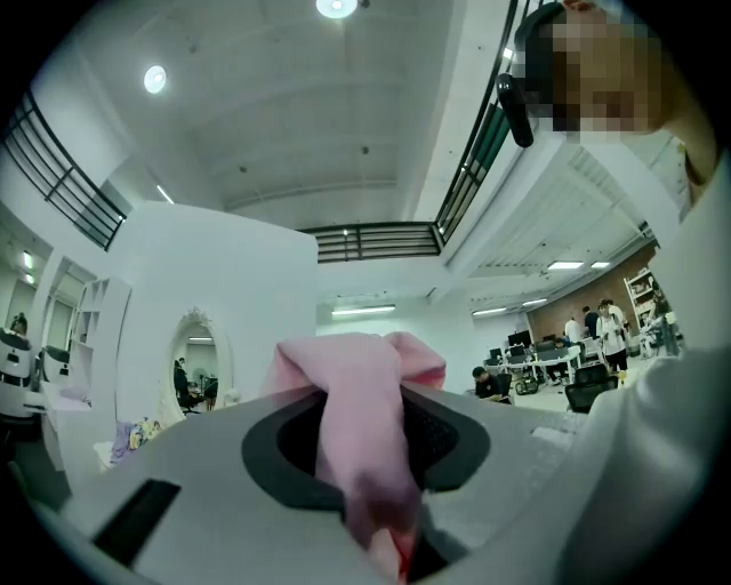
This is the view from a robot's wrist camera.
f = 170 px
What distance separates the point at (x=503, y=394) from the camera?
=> The camera is 219.5 centimetres from the point at (x=503, y=394).
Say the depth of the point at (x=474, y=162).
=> About 189.7 centimetres.
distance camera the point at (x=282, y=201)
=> Close to 501.3 centimetres.
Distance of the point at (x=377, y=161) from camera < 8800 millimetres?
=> yes
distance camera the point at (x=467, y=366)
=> Roughly 348.7 centimetres.
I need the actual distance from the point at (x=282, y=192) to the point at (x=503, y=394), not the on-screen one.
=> Looks like 739.9 centimetres.
